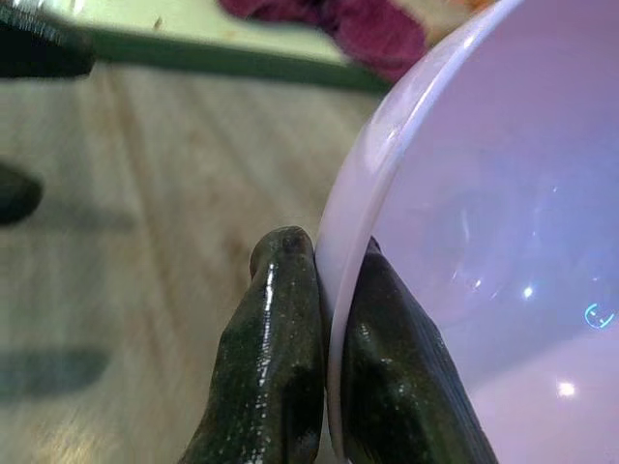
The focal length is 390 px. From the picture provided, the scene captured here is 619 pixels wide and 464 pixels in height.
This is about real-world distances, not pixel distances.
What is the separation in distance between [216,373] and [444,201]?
0.09 m

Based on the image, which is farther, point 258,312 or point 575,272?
point 575,272

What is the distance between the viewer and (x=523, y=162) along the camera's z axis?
0.405ft

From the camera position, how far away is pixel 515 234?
13.8cm

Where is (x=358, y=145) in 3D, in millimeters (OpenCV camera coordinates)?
(10, -17, 81)

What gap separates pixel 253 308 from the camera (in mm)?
64

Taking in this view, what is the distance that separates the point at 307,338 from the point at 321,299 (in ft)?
0.03

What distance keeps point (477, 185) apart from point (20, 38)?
0.16m

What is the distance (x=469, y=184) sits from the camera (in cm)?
12.1

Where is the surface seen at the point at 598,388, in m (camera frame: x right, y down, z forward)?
(0.106, 0.060, 0.145)

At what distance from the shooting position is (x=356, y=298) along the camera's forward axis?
6.5 cm

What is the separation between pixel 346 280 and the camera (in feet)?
0.21

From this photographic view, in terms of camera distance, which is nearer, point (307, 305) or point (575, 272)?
point (307, 305)

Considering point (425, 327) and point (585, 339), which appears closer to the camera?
point (425, 327)

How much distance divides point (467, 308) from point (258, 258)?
9.5cm

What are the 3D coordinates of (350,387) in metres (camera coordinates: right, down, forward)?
(0.006, 0.025, 0.062)

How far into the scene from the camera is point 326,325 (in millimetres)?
66

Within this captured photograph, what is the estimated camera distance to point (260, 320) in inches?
2.43

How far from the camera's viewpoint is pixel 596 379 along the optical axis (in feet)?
0.48
